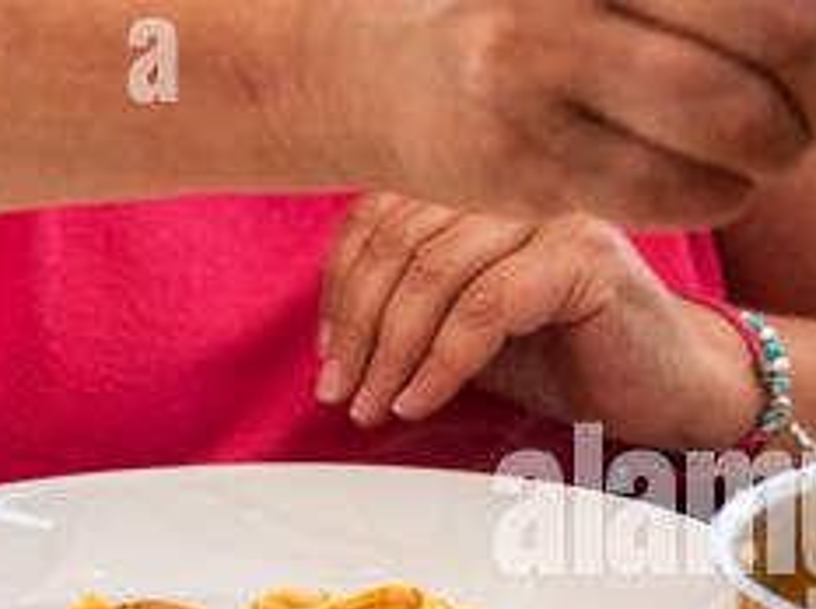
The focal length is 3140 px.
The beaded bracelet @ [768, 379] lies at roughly 1.155 m from the camera.
